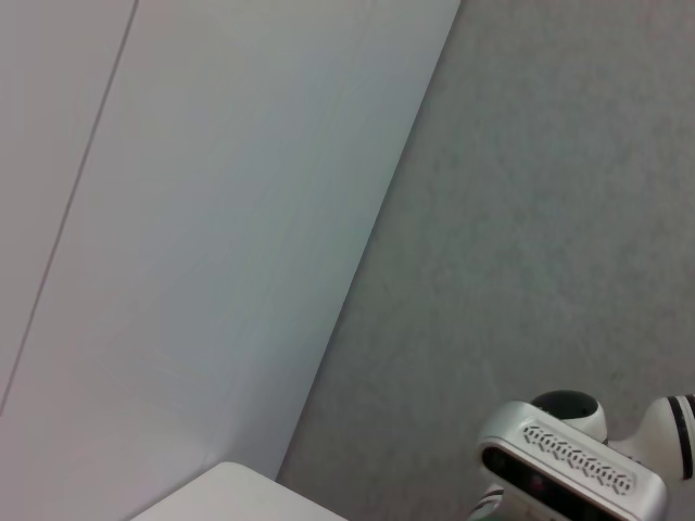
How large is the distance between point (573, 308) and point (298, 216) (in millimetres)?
523

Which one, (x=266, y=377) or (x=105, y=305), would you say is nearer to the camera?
(x=105, y=305)

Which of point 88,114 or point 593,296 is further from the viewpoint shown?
point 593,296

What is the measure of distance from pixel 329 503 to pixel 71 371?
835mm

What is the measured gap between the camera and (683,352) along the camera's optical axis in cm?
102.0

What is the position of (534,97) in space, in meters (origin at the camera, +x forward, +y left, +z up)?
(1.050, -0.306, 0.263)

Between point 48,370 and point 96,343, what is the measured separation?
0.04 meters

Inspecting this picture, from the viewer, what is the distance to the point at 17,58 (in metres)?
0.34

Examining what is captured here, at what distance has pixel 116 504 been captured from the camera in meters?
0.63

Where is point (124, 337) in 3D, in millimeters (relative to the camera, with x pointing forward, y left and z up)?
(526, 171, -58)

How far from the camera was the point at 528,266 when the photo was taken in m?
1.07

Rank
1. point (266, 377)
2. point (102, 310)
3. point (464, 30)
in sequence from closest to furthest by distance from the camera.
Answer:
point (102, 310), point (266, 377), point (464, 30)

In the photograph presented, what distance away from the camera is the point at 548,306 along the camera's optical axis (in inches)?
42.11

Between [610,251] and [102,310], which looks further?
[610,251]

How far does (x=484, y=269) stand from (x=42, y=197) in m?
0.82

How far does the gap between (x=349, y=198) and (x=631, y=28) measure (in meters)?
0.50

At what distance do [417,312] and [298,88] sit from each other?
0.58 metres

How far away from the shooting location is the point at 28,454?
47.1 cm

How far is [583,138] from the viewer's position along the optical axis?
103.5cm

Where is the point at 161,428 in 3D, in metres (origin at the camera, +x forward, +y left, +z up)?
(0.656, 0.176, -0.163)

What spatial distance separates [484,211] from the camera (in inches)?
42.76

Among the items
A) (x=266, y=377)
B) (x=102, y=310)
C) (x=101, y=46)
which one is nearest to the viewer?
(x=101, y=46)

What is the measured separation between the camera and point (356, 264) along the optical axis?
3.702ft
